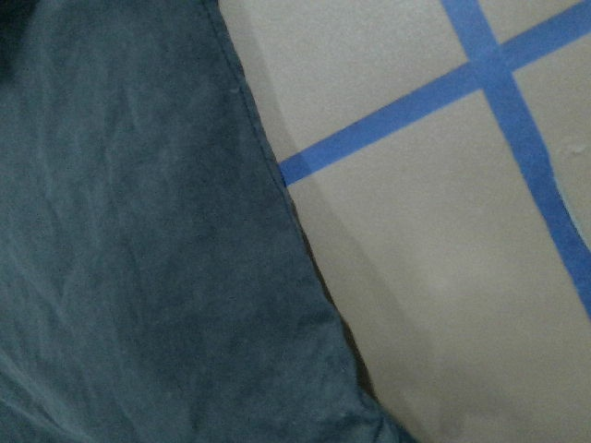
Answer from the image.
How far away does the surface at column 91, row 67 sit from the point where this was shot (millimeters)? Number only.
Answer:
188
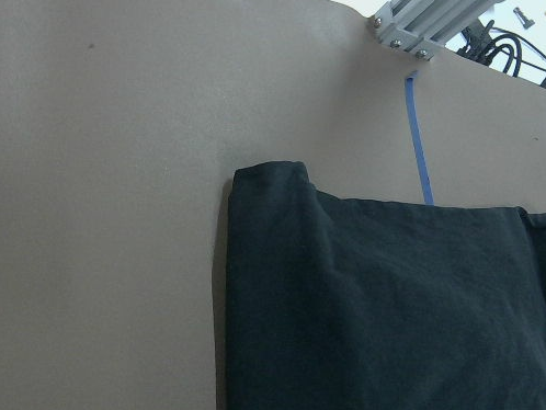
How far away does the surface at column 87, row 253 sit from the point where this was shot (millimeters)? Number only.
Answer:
272
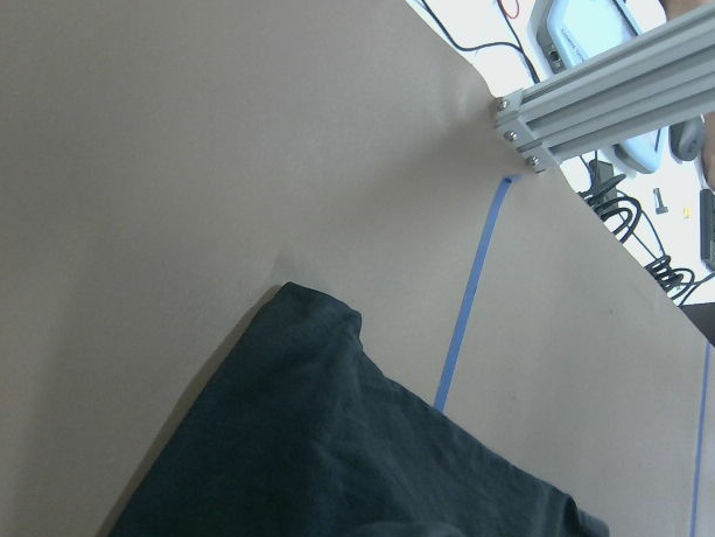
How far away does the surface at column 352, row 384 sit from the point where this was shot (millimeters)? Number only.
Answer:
287
